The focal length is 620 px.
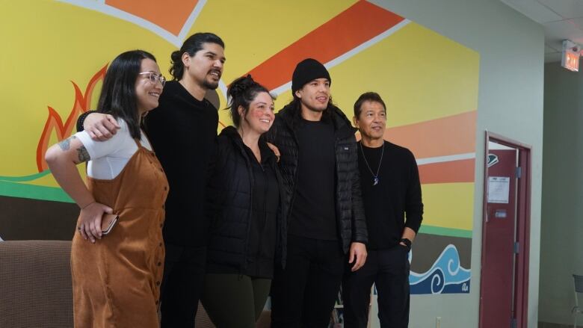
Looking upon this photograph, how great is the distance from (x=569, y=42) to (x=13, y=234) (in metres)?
6.77

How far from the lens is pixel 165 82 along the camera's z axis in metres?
2.21

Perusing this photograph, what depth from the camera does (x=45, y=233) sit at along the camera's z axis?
108 inches

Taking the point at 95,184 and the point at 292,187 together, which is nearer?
the point at 95,184

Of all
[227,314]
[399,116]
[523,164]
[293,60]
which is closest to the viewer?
[227,314]

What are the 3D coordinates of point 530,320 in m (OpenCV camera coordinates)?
(2.60, 1.71, 6.73)

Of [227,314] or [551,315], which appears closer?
[227,314]

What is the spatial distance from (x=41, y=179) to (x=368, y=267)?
1603 millimetres

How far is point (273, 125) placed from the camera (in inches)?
111

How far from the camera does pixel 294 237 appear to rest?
2.67m

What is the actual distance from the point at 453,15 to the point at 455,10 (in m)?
0.06

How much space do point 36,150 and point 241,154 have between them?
0.97 metres

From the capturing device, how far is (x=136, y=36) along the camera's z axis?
3143mm

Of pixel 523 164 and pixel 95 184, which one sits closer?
pixel 95 184

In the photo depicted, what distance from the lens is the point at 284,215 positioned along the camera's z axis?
2.50 m

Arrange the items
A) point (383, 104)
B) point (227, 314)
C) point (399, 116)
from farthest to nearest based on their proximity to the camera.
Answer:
1. point (399, 116)
2. point (383, 104)
3. point (227, 314)

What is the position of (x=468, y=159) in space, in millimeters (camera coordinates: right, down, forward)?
(1648, -42, 5758)

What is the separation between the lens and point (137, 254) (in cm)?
177

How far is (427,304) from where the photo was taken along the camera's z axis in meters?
5.20

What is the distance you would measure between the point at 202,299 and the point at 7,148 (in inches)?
43.3

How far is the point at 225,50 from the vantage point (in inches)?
142

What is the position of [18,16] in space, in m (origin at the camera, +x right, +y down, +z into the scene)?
(-1.18, -0.63, 2.66)

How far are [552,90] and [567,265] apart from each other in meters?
2.28
